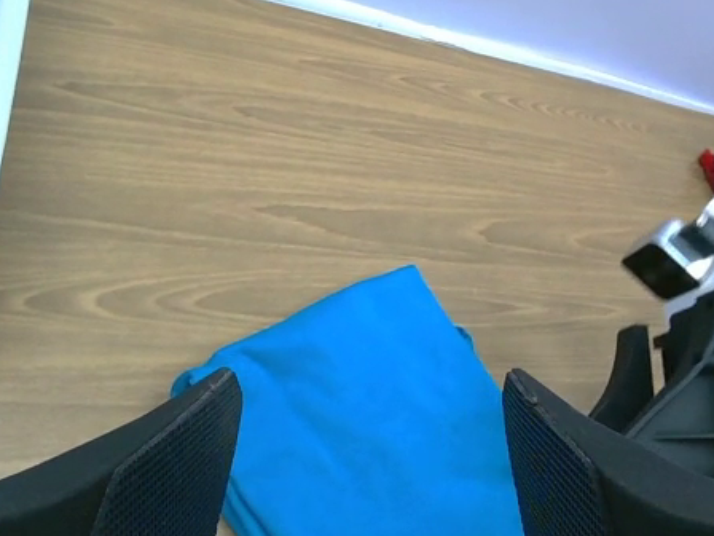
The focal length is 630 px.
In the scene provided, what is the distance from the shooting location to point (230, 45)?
529 millimetres

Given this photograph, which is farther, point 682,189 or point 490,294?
point 682,189

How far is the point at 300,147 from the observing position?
49.8 centimetres

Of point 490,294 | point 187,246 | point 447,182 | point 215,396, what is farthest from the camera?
point 447,182

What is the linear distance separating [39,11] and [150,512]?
478 millimetres

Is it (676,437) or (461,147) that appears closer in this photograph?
(676,437)

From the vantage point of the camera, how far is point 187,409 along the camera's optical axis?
0.378 feet

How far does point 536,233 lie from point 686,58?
40.4cm

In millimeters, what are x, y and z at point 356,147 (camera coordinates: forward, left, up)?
(522, 0, 98)

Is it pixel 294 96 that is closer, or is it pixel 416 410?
pixel 416 410

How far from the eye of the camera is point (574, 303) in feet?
1.716

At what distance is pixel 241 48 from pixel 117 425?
1.081 feet

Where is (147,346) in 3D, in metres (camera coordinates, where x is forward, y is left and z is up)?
(0.368, 0.121, -0.046)

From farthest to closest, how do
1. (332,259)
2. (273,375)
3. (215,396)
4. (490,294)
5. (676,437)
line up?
(490,294), (332,259), (273,375), (676,437), (215,396)

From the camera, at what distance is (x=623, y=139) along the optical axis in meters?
0.696

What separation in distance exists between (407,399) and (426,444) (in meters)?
0.030

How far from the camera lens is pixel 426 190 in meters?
0.527

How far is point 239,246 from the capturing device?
42.8cm

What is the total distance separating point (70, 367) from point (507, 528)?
27.0cm

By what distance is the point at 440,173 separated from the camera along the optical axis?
0.544 metres

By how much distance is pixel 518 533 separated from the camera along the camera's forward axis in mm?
369

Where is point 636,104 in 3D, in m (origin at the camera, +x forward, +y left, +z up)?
(0.750, -0.341, 0.199)

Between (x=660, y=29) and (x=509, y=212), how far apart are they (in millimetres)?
357
